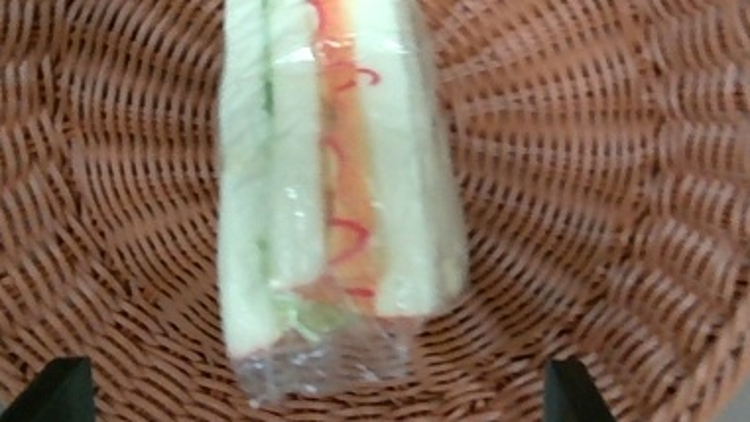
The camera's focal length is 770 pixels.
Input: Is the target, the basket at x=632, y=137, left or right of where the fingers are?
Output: right
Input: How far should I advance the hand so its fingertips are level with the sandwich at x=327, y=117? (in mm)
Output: 29
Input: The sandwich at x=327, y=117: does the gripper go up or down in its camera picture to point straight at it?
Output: up
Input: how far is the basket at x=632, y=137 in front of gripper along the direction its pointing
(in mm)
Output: 111
